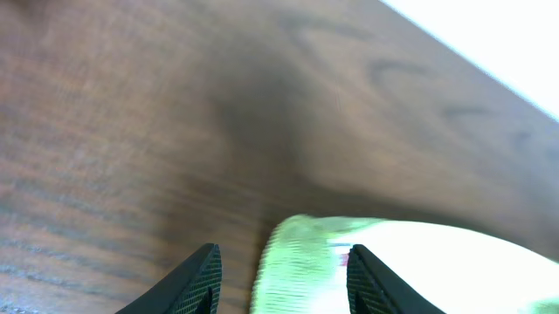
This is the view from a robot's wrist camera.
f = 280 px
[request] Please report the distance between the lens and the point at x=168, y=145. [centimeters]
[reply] about 16.4cm
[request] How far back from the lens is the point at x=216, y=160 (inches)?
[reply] about 6.9in
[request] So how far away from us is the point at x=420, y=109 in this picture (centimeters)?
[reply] about 28.3cm
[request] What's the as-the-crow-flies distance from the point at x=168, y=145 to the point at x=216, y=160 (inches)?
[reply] about 1.1in
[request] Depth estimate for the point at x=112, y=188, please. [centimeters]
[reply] about 14.6cm
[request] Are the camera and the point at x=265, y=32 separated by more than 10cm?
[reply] yes
